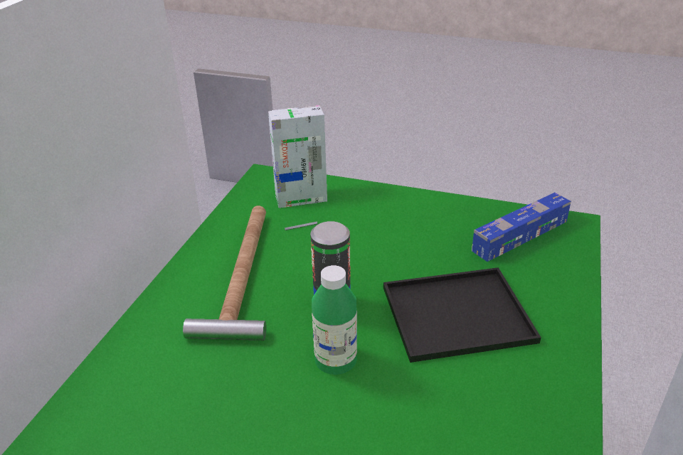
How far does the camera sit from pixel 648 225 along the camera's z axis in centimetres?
250.7

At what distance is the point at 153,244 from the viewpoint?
127.6cm

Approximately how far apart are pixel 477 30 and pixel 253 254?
143.66 inches

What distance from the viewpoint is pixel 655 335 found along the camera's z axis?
2.020 m

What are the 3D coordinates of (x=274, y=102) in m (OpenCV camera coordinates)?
(-0.360, -0.679, 3.508)

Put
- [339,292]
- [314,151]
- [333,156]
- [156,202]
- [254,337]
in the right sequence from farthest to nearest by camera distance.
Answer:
[333,156], [156,202], [314,151], [254,337], [339,292]

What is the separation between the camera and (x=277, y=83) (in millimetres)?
3717

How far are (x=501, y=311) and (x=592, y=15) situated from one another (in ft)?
11.859

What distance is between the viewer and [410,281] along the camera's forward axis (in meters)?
0.977

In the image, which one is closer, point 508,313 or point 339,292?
point 339,292

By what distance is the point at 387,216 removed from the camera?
113.9 centimetres

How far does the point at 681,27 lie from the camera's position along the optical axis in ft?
12.660

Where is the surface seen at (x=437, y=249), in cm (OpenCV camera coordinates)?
(15.7, 3.7, 105.7)

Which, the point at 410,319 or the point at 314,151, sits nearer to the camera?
the point at 410,319

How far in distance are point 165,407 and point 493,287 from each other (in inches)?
19.51

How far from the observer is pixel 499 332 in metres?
0.896

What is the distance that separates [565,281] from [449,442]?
14.10 inches

